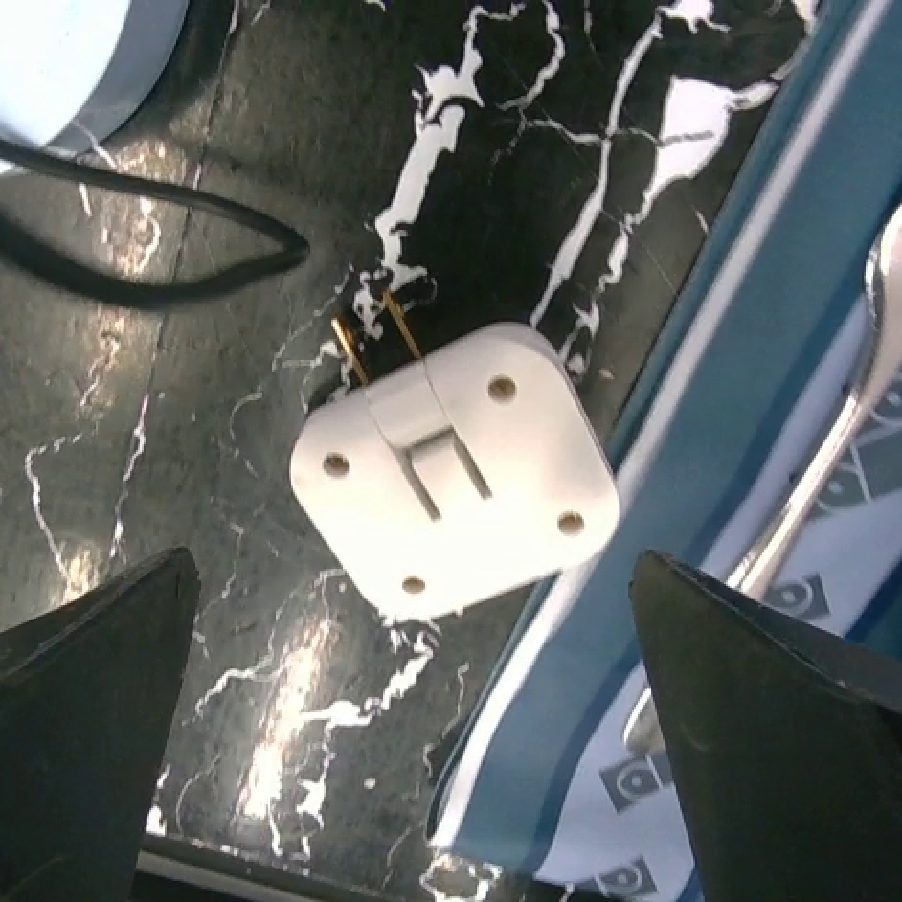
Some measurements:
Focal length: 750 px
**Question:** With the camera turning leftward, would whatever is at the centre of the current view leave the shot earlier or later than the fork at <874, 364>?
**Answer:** Later

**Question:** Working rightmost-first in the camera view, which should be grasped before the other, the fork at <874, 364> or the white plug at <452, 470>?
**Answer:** The fork

